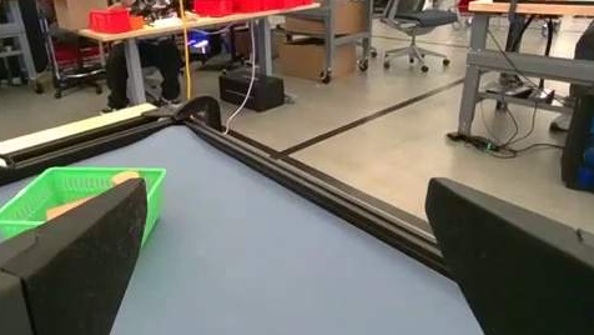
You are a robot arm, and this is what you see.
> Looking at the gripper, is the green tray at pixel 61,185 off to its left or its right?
Left
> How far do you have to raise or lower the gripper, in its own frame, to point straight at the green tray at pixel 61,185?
7.2 inches down
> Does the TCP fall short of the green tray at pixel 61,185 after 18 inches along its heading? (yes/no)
No
